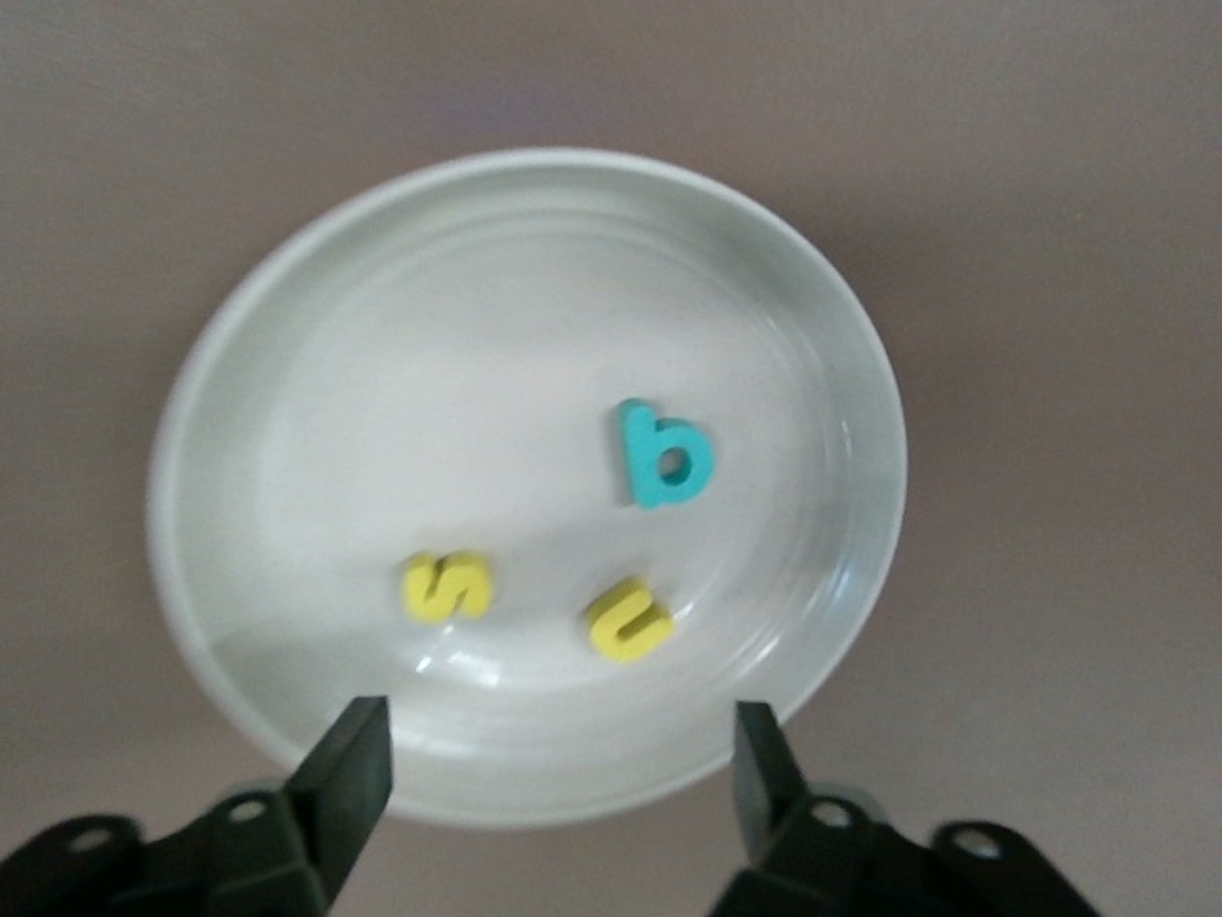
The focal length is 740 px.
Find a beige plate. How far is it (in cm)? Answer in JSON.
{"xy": [251, 344], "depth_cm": 17.3}
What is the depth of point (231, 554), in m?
0.195
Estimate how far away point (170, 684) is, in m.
0.223
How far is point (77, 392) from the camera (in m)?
0.187
